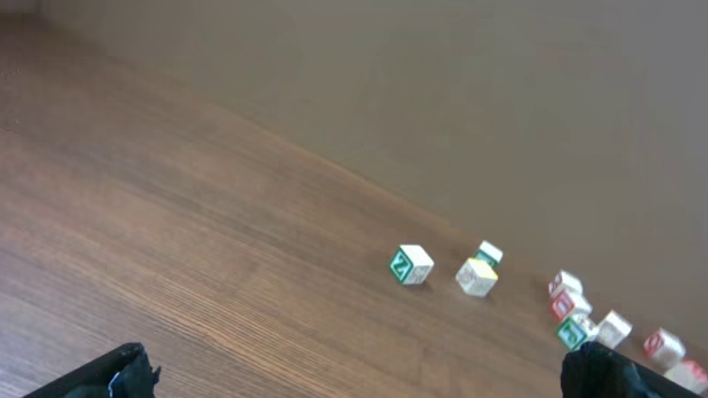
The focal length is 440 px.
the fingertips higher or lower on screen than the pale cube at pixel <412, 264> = lower
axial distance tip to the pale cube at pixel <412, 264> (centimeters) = 30.7
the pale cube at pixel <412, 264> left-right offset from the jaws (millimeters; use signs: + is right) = +49
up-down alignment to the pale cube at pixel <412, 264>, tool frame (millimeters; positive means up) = -172
